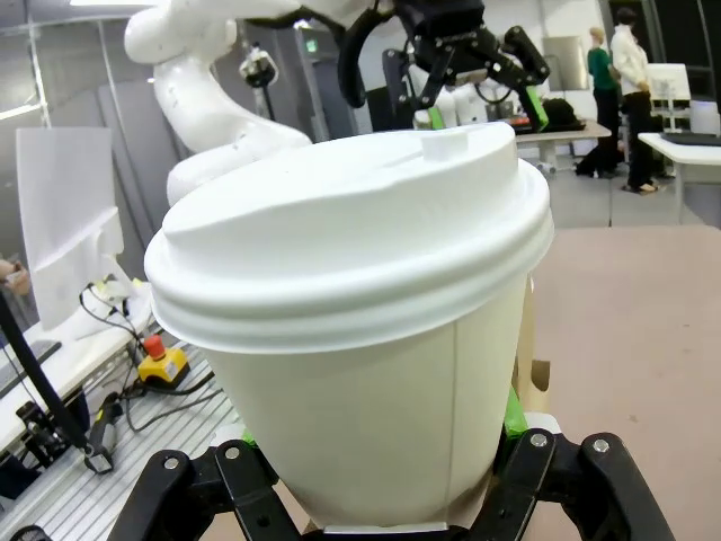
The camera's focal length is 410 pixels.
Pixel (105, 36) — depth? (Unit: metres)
Approx. 2.632 metres
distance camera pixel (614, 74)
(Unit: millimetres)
Approx. 3075 millimetres
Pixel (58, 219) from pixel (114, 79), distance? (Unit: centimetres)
Approx. 312.5 centimetres
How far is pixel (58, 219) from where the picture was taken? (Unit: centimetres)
Approx. 64.7 centimetres
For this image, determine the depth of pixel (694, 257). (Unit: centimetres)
Approx. 46.4 centimetres
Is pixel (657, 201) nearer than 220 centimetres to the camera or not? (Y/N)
N
